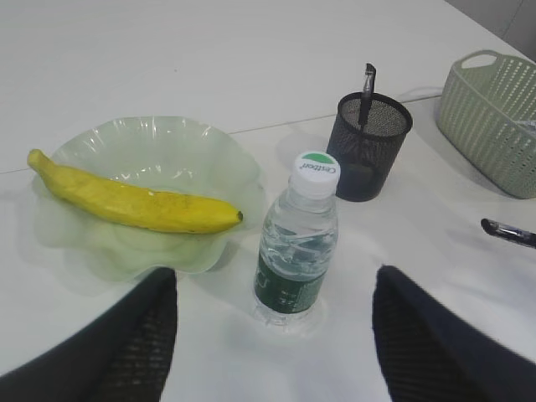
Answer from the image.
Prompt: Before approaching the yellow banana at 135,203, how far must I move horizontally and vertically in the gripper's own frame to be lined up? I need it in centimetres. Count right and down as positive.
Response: -13.9, 9.2

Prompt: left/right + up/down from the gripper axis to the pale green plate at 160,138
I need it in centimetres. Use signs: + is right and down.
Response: -13.3, 4.8

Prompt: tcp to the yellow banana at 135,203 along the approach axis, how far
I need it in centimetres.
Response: 28.0

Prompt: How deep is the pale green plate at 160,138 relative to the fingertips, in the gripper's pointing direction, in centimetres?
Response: 37.3

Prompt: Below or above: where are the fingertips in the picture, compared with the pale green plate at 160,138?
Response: below

